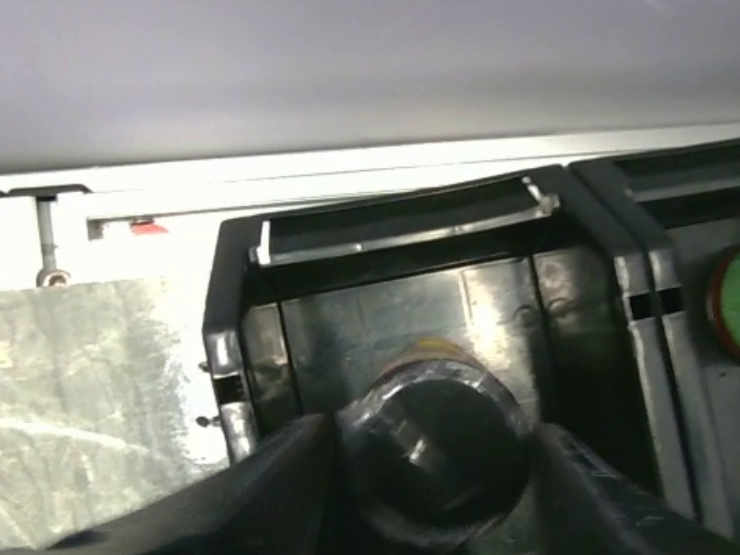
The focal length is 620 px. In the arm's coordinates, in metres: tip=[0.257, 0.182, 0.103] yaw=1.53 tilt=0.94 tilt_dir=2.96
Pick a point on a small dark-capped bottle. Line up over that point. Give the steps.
Small dark-capped bottle: pixel (437, 434)
Spot straight below the gripper: (430, 433)
Gap right in the picture ≈ 0.000 m
Gap up in the picture ≈ 0.001 m
Picture right, in the arm's axes = (cos(yaw), sin(yaw)) = (cos(1.53), sin(1.53)) = (0.041, 0.999)
Picture up, in the arm's axes = (-sin(yaw), cos(yaw)) = (-0.999, 0.041)
Move = gap right * picture right + gap up * picture up = 0.000 * (0.041, 0.999) + 0.001 * (-0.999, 0.041) = (-0.001, 0.000) m
Target = tip + move = (0.257, 0.182) + (-0.001, 0.000) = (0.256, 0.182) m
Distance to move = sqrt((-0.001)^2 + 0.000^2) = 0.001 m
Lined up before the move (within 0.02 m)? 0.001 < 0.02, so yes
